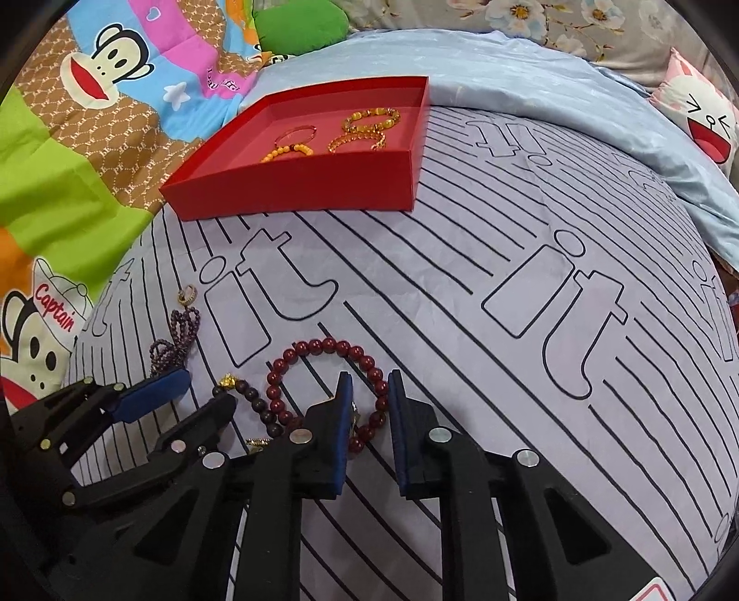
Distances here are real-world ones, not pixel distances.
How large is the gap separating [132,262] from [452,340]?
0.321 metres

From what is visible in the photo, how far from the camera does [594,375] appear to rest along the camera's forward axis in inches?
4.60

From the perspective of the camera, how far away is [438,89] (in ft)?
0.925

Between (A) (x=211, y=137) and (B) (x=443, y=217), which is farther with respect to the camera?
(A) (x=211, y=137)

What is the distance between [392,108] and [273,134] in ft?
0.538

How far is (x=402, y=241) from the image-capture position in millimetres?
180

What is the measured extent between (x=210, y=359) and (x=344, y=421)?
0.382ft

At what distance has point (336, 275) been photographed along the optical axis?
174 millimetres

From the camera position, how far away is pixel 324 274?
6.90 inches

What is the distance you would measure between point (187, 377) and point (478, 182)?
9.98 inches

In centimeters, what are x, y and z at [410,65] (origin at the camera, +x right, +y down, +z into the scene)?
(6.7, -41.1, 34.6)

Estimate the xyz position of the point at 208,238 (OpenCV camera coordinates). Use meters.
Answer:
(-0.144, -0.065, 0.220)

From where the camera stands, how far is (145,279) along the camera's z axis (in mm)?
210

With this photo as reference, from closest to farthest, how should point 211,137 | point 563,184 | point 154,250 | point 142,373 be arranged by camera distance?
point 142,373 < point 563,184 < point 154,250 < point 211,137

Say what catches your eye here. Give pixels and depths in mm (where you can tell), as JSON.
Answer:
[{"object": "light blue cover", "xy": [530, 74]}, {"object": "red bead bracelet", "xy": [319, 346]}, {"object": "tray", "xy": [296, 185], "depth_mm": 187}]

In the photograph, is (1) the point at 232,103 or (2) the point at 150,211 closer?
(2) the point at 150,211

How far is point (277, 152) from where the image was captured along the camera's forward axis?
276 mm

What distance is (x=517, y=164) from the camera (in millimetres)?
215
